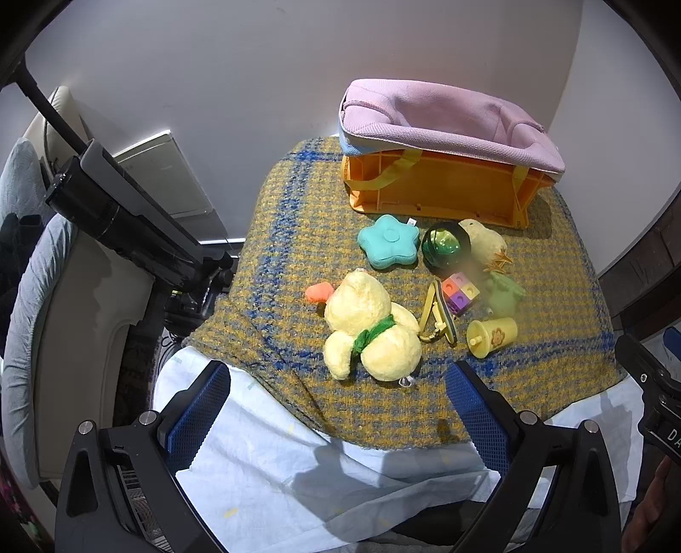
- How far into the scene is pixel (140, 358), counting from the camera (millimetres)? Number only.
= 797
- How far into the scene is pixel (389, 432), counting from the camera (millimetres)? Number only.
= 236
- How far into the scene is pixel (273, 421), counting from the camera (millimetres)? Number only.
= 226
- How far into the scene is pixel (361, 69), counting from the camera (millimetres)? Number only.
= 365
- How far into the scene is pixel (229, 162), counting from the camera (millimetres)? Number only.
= 585
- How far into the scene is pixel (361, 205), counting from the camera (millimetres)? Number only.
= 365
